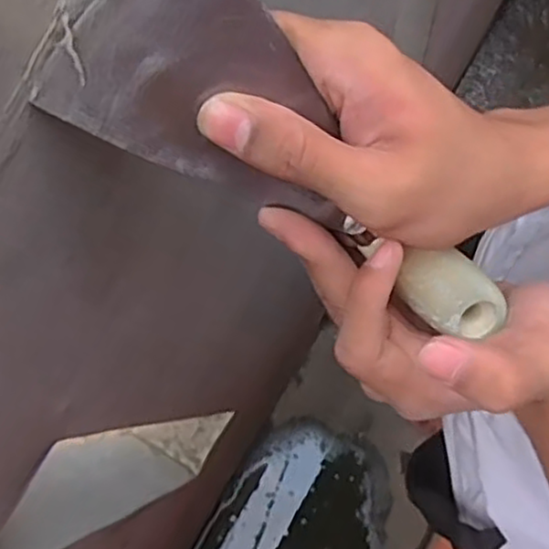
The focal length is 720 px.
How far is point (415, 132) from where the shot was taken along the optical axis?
0.23 m

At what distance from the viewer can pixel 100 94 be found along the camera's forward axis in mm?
218

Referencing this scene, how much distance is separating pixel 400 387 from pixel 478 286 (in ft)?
0.18

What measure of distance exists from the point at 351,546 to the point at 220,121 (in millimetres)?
1405

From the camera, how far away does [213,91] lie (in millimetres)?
228

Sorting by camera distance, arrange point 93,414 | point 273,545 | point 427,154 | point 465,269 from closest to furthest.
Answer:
point 427,154 < point 465,269 < point 93,414 < point 273,545

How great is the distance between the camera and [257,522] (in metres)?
1.49

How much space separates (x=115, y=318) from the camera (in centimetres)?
39.3

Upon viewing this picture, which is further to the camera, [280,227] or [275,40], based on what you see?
[280,227]

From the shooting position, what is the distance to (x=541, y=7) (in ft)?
5.29

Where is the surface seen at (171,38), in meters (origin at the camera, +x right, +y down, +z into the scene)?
(-0.031, -0.071, 0.216)

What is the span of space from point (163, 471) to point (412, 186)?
0.81 m

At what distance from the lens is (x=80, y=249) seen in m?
0.31

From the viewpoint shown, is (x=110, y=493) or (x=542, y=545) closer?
(x=542, y=545)

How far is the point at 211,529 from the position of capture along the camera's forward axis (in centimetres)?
149.3

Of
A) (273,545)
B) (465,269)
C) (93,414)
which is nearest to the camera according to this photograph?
(465,269)

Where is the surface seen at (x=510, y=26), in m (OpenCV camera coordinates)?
(0.555, -0.586, 1.622)

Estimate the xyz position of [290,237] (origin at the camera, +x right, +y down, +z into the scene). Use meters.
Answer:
(0.006, -0.013, 0.252)

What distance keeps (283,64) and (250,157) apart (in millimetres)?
32

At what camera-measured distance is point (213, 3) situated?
214 mm

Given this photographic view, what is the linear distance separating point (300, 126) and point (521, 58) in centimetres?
157.5

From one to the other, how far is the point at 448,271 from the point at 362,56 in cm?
9.6

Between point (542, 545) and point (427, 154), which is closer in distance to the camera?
point (427, 154)
